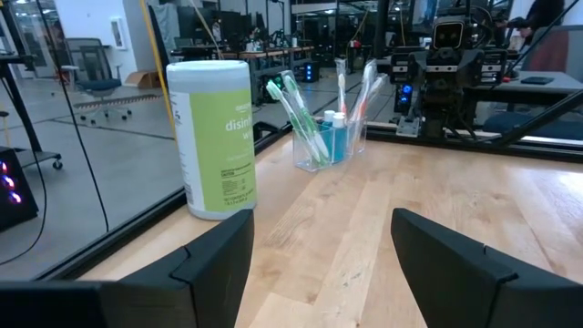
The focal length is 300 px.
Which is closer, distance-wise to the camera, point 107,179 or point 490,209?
point 490,209

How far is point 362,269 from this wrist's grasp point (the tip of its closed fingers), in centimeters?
25.4

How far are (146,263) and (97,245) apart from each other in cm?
6.4

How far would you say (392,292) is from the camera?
0.997ft

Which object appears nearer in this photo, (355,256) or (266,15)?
(355,256)

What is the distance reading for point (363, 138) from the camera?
727 mm

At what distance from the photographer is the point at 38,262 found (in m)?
1.531

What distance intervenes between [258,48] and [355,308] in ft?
15.218

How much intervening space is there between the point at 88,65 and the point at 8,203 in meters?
3.301

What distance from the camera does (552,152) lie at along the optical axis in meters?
0.605

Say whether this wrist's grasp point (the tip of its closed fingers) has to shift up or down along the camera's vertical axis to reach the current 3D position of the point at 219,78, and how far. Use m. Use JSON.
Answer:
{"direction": "up", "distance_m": 0.124}

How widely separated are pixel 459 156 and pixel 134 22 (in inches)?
252.73

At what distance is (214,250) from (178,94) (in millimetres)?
323

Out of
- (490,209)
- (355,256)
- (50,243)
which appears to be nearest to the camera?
(355,256)

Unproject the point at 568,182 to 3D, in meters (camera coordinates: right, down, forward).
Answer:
(0.487, 0.028, 0.517)

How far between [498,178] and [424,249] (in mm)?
566

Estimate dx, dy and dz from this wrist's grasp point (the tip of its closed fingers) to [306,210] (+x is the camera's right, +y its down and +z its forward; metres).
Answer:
(0.009, 0.047, 0.338)

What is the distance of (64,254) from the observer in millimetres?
1588

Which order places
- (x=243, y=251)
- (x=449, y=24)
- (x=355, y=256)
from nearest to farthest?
1. (x=243, y=251)
2. (x=355, y=256)
3. (x=449, y=24)

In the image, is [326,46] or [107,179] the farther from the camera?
[326,46]

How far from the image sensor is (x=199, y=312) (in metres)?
0.062

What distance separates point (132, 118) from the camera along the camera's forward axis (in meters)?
4.192

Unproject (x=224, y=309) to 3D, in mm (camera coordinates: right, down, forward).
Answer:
(-18, 37, 77)

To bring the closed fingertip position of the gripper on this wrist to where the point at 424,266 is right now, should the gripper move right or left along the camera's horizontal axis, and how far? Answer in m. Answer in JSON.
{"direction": "right", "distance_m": 0.027}

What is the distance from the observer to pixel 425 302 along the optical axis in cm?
8.4

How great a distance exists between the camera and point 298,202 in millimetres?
471

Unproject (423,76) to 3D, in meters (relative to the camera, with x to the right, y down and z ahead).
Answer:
(0.220, -0.153, 0.499)
